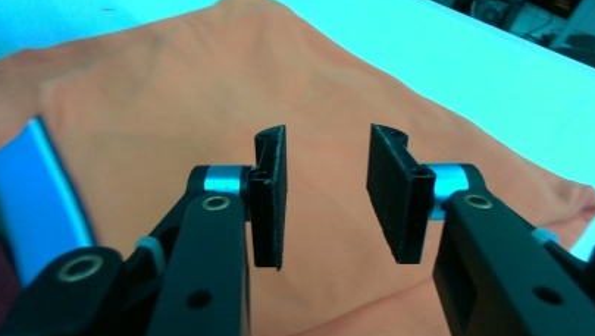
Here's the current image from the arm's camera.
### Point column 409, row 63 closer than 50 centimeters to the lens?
yes

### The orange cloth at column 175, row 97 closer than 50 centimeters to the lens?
yes

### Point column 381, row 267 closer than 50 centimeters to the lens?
yes

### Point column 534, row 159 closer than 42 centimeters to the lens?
yes

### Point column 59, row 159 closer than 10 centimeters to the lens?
no

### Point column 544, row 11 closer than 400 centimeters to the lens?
yes

